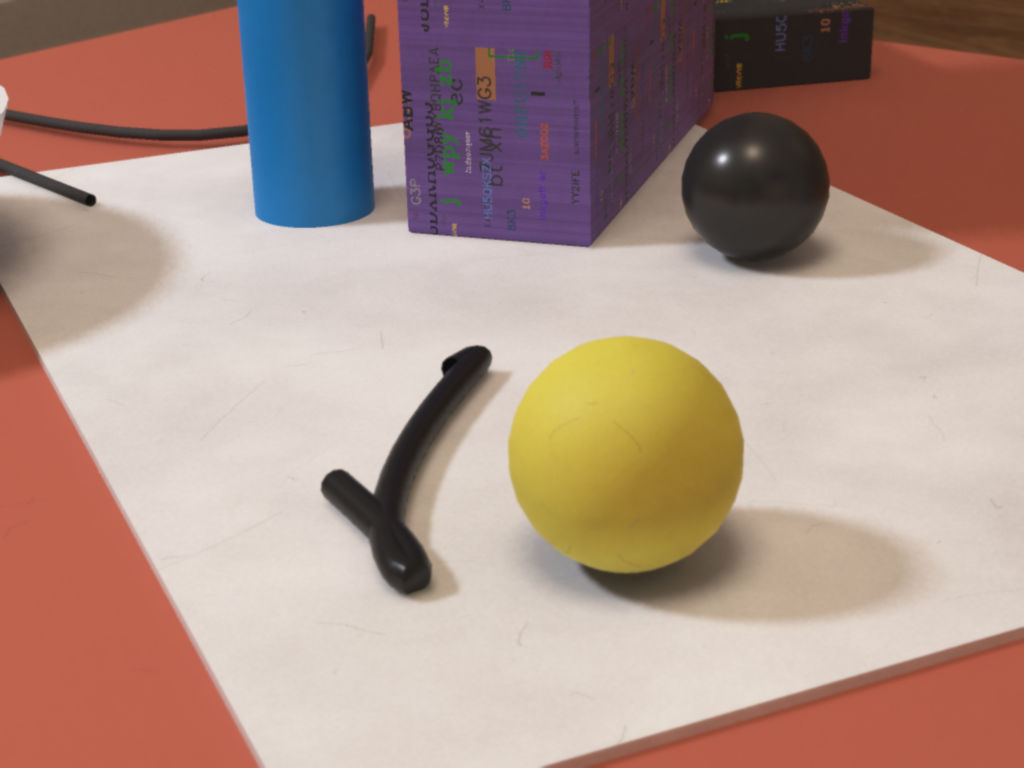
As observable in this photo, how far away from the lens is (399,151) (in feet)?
1.923

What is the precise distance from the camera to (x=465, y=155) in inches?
19.29

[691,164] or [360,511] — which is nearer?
[360,511]

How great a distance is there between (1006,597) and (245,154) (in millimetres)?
349

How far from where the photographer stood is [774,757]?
0.271 metres

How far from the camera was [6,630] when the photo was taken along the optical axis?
0.311 m

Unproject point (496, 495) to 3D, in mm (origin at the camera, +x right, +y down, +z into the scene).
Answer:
(-3, 22, 350)

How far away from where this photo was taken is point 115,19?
207.59 inches

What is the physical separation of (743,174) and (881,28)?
144.30 inches

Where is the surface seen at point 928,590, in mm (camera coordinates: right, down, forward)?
(74, 37, 312)

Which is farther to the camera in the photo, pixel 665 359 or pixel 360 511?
pixel 360 511

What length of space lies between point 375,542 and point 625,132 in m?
0.226

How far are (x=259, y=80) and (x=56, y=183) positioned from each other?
8.9 centimetres

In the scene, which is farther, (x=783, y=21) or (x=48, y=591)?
(x=783, y=21)

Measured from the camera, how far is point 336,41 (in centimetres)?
49.4

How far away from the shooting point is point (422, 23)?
0.479 m

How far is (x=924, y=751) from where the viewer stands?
271 millimetres
